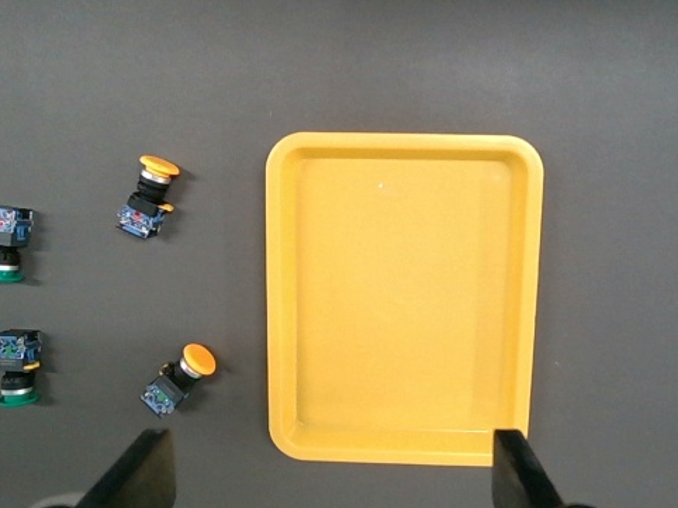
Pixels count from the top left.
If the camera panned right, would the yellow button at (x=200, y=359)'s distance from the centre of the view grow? yes
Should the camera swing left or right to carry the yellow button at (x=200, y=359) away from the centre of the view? right
